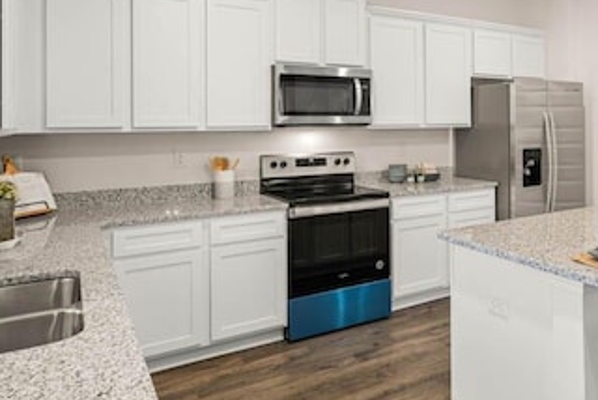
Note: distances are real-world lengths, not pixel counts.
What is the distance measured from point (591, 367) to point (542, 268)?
1.21 ft

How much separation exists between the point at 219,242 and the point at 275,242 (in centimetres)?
34

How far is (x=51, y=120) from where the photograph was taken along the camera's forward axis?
333 cm

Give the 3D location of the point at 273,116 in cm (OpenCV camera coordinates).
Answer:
(-15, -58, 374)

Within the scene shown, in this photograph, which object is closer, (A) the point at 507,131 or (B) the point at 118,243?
(B) the point at 118,243

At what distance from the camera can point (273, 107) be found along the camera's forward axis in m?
3.73

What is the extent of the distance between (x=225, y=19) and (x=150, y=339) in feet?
6.51

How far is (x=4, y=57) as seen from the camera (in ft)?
7.65

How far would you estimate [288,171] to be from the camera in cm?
402

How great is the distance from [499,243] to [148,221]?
198 centimetres

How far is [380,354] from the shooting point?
3.31m

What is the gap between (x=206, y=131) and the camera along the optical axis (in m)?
3.81

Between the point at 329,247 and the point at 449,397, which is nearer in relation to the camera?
the point at 449,397

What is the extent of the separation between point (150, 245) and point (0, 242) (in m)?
0.78

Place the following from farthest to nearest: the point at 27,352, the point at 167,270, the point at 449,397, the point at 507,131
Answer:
the point at 507,131 → the point at 167,270 → the point at 449,397 → the point at 27,352

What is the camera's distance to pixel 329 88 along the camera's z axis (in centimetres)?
383

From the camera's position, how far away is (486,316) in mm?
2159

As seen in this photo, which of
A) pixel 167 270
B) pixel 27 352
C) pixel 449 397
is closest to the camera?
pixel 27 352

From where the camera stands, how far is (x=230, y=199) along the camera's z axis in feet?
12.5

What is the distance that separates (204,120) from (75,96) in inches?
28.1

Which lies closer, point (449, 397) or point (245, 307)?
point (449, 397)

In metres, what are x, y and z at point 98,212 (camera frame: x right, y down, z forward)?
(-1.13, 0.04, 3.52)

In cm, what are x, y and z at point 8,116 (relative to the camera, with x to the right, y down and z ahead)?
(-116, -37, 249)
